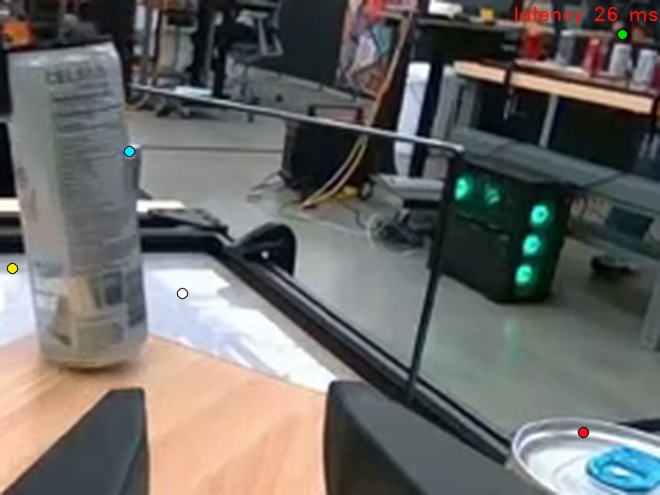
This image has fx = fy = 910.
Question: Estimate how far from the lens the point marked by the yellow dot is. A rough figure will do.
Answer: The camera is 69 centimetres from the point marked by the yellow dot.

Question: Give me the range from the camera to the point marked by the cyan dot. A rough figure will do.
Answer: Approximately 43 centimetres.

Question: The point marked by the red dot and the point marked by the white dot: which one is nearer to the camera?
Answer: The point marked by the red dot sits closer.

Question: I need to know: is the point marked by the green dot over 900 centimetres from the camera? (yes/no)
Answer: No.

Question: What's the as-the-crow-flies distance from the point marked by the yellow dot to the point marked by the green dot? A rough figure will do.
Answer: I'd say 314 centimetres.

